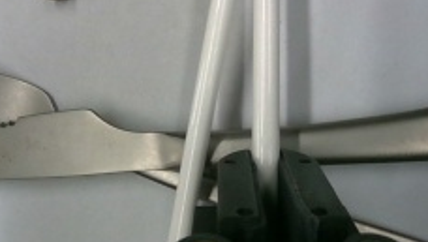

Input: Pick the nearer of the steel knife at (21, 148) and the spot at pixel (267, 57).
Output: the spot at pixel (267, 57)
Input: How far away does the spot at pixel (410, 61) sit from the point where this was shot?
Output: about 11.4 centimetres
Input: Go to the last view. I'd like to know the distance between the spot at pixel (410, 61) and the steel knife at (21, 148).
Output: about 12.2 centimetres
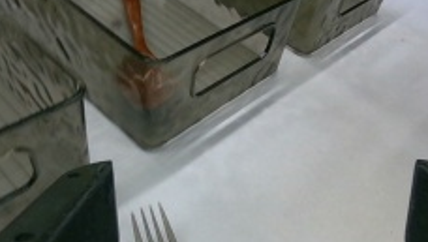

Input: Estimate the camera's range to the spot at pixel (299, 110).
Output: about 33.0 centimetres
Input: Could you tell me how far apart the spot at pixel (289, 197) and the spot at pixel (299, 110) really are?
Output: about 8.9 centimetres
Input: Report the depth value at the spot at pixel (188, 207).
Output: about 25.2 centimetres
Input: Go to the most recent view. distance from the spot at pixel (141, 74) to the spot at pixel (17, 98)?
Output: about 11.4 centimetres
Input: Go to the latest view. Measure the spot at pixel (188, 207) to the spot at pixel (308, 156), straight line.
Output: about 10.0 centimetres
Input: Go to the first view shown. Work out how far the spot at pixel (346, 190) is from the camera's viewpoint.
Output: about 11.9 centimetres
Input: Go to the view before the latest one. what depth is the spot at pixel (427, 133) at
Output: about 11.1 centimetres
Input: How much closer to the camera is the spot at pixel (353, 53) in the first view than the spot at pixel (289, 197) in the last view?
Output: 14.9 centimetres
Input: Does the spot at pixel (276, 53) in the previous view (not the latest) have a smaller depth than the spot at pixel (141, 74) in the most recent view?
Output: yep
